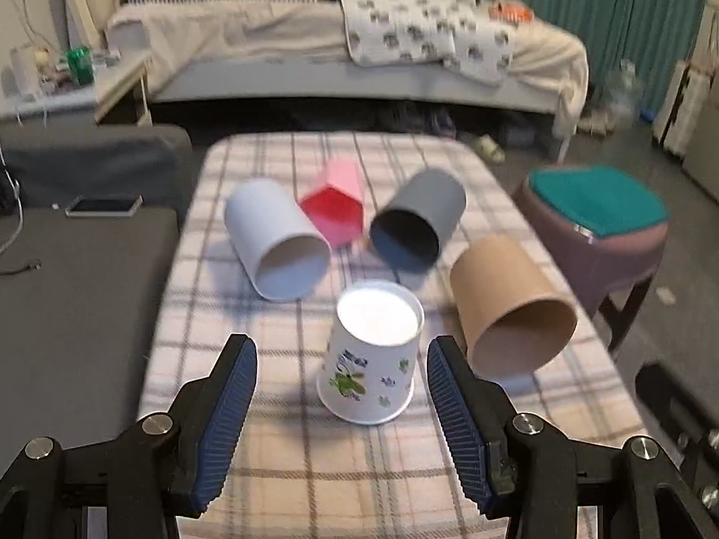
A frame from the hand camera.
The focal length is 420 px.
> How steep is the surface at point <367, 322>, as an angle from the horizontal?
approx. 4 deg
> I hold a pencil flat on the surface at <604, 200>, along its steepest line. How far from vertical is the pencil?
approx. 88 deg
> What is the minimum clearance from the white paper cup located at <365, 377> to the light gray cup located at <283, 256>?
approx. 3 inches
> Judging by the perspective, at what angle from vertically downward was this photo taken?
approx. 48 deg
